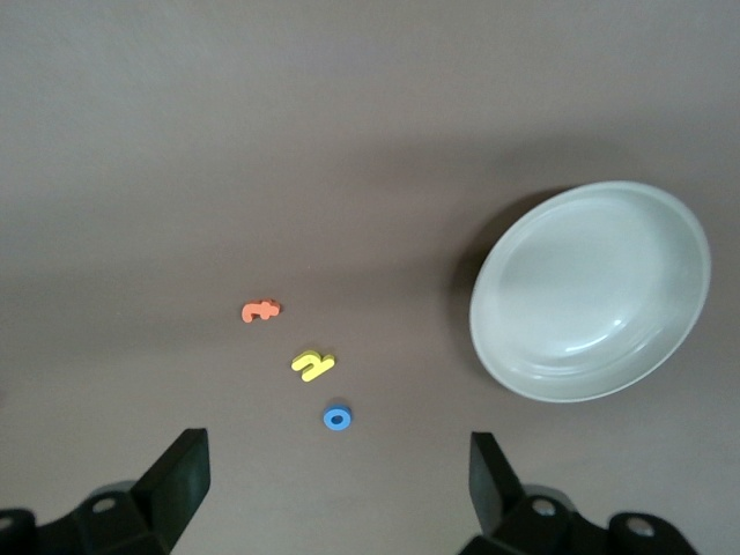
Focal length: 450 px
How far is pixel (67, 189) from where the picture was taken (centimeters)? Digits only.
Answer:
33.3
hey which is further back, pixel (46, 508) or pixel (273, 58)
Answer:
pixel (46, 508)
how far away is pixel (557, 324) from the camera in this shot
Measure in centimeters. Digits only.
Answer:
39.5
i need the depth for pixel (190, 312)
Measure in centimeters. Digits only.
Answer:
37.8
